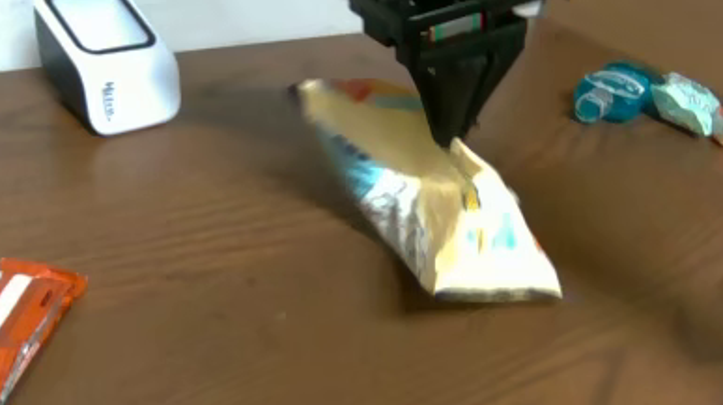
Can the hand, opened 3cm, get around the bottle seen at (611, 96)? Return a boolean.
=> False
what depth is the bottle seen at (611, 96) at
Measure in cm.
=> Looks like 69.1cm.
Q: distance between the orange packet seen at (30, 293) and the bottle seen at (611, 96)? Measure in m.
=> I get 0.656m.
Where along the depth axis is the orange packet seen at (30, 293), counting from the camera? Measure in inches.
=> Its depth is about 14.0in.
